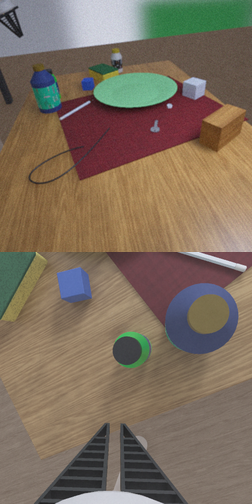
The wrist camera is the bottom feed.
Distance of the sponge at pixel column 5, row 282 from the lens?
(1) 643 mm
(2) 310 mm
2
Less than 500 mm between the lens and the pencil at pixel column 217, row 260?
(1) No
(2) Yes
2
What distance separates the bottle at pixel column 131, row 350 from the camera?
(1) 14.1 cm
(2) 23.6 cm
2
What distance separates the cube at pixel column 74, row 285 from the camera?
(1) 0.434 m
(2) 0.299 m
2
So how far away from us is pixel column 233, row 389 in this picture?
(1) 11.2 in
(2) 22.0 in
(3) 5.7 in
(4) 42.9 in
4
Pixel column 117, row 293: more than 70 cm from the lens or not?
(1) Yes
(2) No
2
